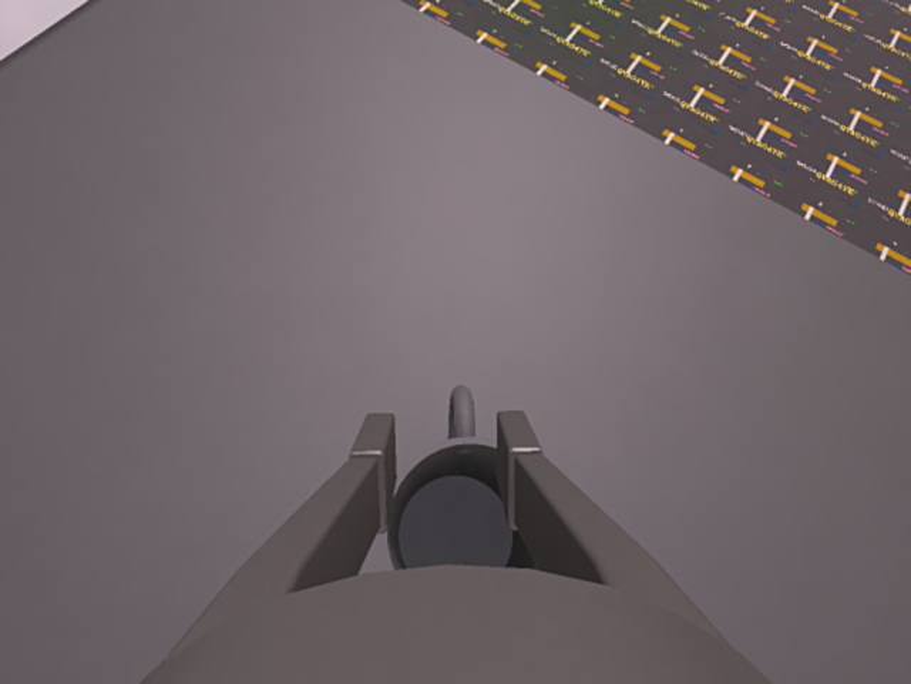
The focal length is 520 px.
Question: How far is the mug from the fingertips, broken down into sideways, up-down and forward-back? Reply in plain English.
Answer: The fingertips will meet the mug after a gripper-frame move of 4 mm right, 97 mm down and 147 mm forward.

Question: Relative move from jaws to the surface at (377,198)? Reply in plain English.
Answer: The arm brings its fingertips to the surface at (377,198) by translating the gripper 51 mm left, 94 mm up and 270 mm forward.

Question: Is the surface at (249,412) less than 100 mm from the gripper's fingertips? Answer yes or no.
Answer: no

